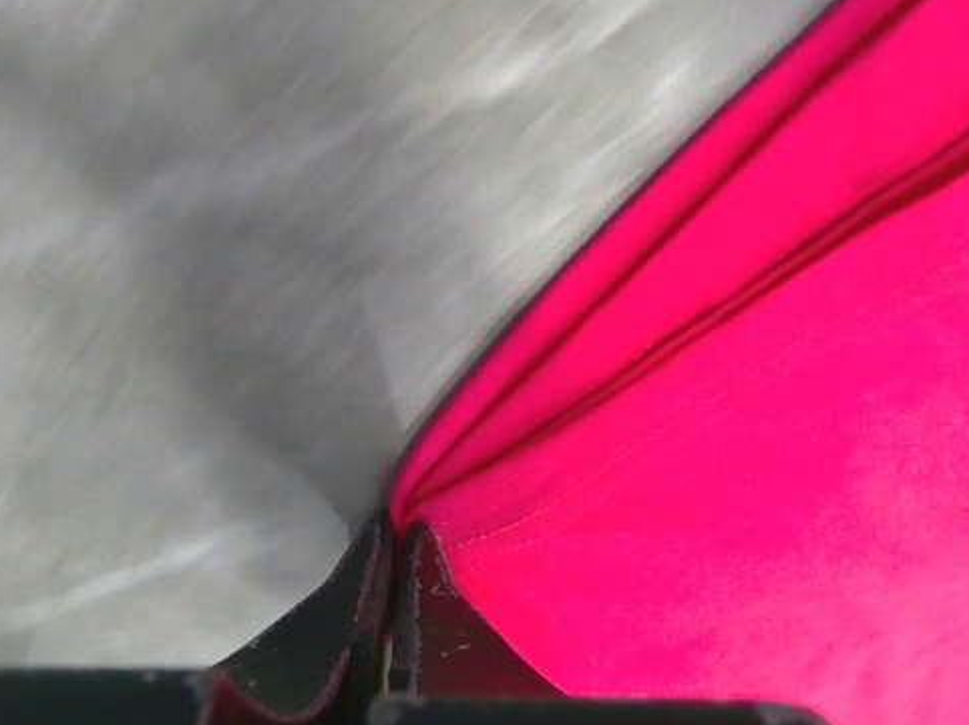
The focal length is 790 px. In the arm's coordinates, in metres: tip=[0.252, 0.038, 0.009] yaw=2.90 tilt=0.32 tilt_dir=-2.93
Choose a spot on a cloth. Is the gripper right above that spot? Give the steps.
Cloth: at (766, 456)
Going straight down, the gripper lands at: (401, 532)
Error right in the image: about 0.078 m
Error up in the image: about 0.003 m
Image right, in the arm's axes = (cos(yaw), sin(yaw)) = (cos(2.90), sin(2.90)) = (-0.971, 0.239)
Image up, in the arm's axes = (-sin(yaw), cos(yaw)) = (-0.239, -0.971)
Move = error right * image right + error up * image up = 0.078 * (-0.971, 0.239) + 0.003 * (-0.239, -0.971) = (-0.076, 0.016) m
Goal = tip + move = (0.252, 0.038) + (-0.076, 0.016) = (0.176, 0.054) m
Length of the move = sqrt((-0.076)^2 + 0.016^2) = 0.078 m
Lined up (within 0.02 m)? 0.078 >= 0.02, so no
